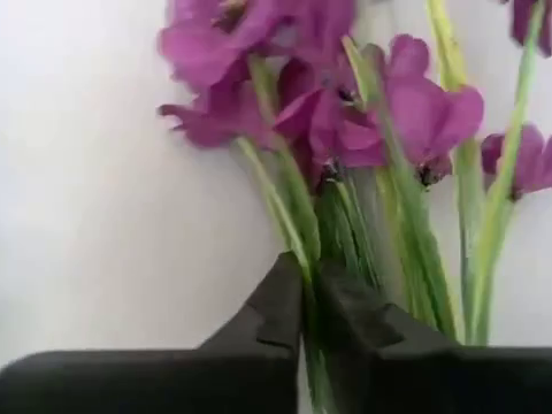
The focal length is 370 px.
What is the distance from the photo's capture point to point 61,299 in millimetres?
97

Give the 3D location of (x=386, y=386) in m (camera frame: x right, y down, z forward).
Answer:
(0.016, 0.025, 0.052)

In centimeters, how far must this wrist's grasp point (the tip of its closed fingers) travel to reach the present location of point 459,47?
8.0

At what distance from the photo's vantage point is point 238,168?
0.10 metres

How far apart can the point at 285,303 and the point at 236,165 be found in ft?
0.15

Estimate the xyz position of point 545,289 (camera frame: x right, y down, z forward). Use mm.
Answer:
(76, 23, 106)

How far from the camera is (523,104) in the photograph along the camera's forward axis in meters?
0.11

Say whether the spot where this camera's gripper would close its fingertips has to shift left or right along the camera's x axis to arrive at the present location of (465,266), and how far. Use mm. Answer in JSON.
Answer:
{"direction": "right", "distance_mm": 45}

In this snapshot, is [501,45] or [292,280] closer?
[292,280]

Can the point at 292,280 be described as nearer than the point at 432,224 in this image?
Yes

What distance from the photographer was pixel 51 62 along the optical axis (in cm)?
10.2

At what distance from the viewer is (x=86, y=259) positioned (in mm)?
98

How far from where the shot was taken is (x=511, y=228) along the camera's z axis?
107mm

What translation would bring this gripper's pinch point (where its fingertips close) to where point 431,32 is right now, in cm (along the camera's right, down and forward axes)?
(3.7, -7.1, 0.1)

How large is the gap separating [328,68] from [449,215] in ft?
0.18

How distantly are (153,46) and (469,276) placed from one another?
111 millimetres

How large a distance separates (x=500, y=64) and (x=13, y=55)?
0.14 metres

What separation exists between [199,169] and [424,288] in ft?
0.23

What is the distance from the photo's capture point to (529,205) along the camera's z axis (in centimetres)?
10.8

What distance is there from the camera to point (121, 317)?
0.10m

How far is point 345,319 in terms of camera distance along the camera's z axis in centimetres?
6.9

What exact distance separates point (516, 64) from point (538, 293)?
0.220 ft

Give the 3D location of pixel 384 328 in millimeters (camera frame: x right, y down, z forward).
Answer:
(19, 21, 64)

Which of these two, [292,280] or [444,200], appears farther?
[444,200]
